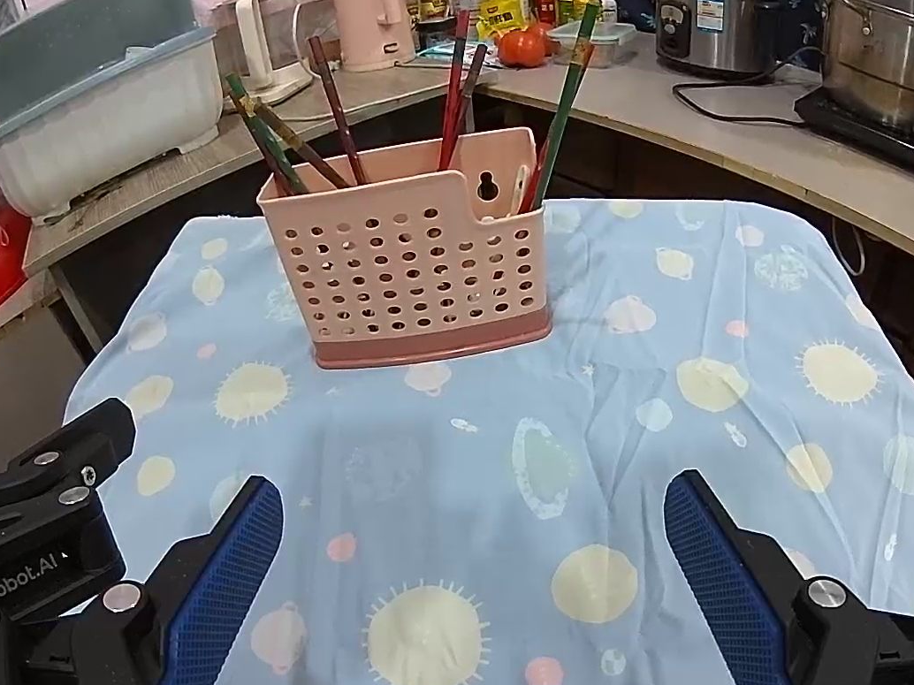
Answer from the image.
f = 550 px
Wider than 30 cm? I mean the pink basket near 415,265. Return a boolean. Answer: False
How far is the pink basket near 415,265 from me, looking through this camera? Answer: Around 36.1 cm
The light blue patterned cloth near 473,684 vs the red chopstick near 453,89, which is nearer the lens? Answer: The light blue patterned cloth
